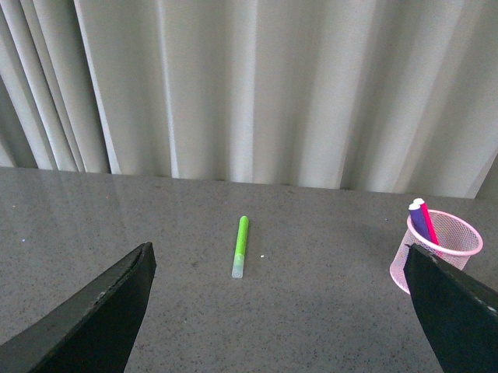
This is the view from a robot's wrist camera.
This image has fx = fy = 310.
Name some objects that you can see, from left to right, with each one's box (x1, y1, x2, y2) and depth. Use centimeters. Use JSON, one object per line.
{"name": "white curtain", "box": [0, 0, 498, 198], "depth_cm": 59.0}
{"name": "green marker", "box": [232, 216, 249, 278], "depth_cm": 45.5}
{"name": "pink mesh pen holder", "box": [390, 210, 483, 294], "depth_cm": 43.0}
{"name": "blue marker", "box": [409, 204, 431, 242], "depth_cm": 40.1}
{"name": "red marker", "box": [413, 198, 439, 246], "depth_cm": 40.5}

